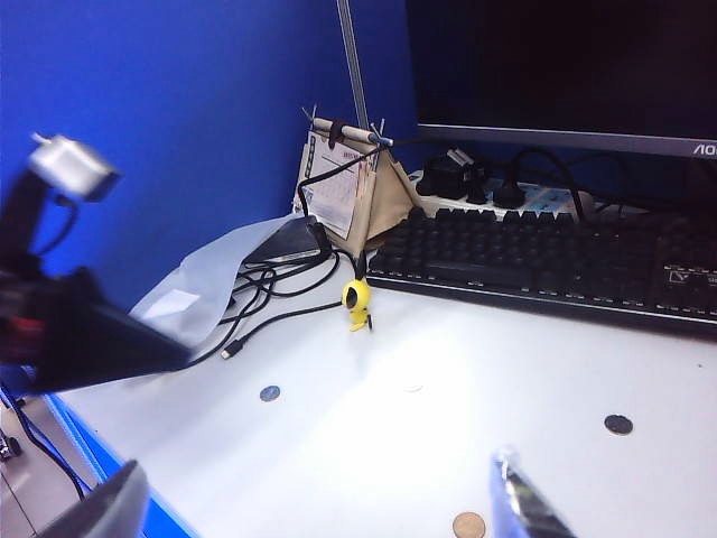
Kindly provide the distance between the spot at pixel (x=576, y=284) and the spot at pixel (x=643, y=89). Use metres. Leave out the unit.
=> 0.176
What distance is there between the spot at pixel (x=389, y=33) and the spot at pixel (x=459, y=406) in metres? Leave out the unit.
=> 0.637
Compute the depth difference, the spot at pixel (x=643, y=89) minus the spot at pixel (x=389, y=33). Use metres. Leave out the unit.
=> -0.385
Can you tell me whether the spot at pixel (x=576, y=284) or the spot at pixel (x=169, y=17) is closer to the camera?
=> spot at pixel (x=576, y=284)
